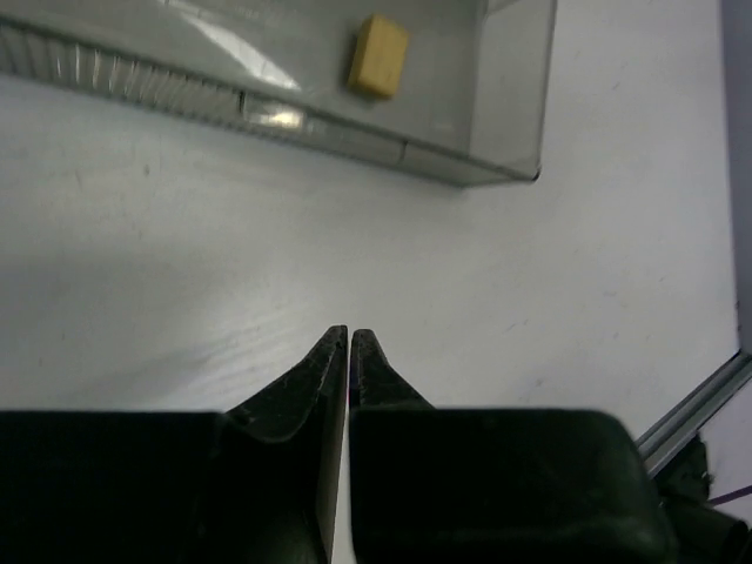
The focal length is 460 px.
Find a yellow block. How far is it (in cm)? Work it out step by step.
Position in the image: (382, 40)
Edges: (356, 50), (403, 61)
Apparent size = √((403 - 356)² + (61 - 50)²) = 48 px
Actual size ≈ 2.4 cm
Depth = focal length × actual size / apparent size = 460 × 2.4 / 48 = 23.0 cm
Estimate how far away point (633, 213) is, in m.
0.379
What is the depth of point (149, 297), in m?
0.188
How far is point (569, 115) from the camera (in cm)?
32.5
